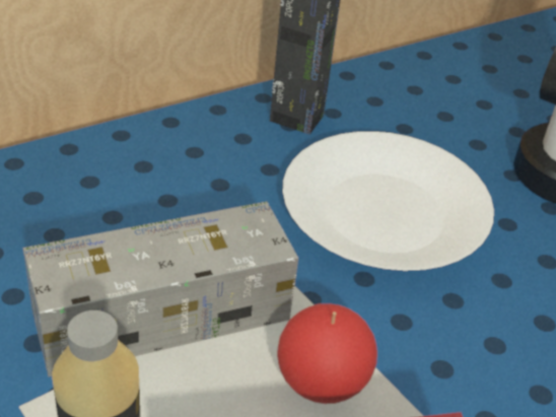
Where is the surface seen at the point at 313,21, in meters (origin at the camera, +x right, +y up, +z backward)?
(0.033, 0.178, -0.864)

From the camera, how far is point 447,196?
0.876 m

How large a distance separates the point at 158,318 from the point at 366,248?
0.728 feet

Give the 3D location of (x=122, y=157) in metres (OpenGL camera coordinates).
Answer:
(-0.155, 0.050, -0.893)

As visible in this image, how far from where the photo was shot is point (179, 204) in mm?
848

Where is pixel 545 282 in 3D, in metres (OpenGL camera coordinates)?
(0.240, -0.066, -0.810)

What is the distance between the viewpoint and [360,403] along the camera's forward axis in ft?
2.269

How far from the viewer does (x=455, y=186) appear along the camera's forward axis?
0.880 meters

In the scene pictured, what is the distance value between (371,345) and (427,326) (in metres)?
0.111

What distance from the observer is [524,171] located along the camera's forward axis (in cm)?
90.3

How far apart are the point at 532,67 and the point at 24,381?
2.323 feet

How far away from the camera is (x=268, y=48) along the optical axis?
104.3 cm

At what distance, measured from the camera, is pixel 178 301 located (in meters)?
0.682

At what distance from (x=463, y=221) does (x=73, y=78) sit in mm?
420

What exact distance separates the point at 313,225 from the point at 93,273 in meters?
0.227

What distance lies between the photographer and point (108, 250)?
68.8 centimetres

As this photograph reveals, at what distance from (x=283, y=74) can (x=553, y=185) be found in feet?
0.943

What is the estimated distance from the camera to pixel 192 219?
722 millimetres
